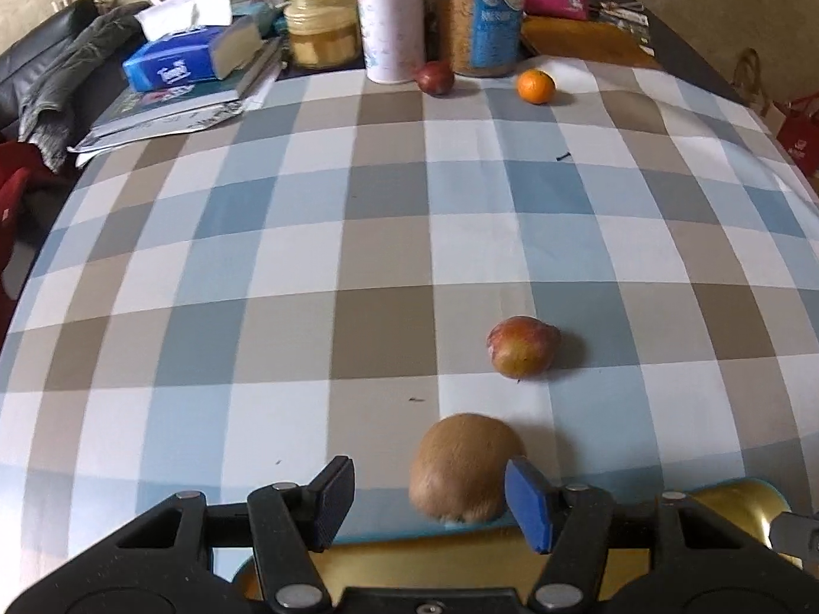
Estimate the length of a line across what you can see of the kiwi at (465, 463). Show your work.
True size: about 5.3 cm
Edge pixels: (446, 521), (483, 415)
Size in pixels = sqrt((483 - 446)^2 + (521 - 415)^2) = 112 px
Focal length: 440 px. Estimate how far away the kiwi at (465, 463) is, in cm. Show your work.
Distance from the camera = focal length * true size / size in pixels = 440 * 5.3 / 112 = 20.8 cm
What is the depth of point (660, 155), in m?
0.36
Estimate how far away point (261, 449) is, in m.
0.24
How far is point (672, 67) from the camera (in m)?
0.46
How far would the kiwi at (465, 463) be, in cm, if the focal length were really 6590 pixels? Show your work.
Distance from the camera = focal length * true size / size in pixels = 6590 * 5.3 / 112 = 311.8 cm
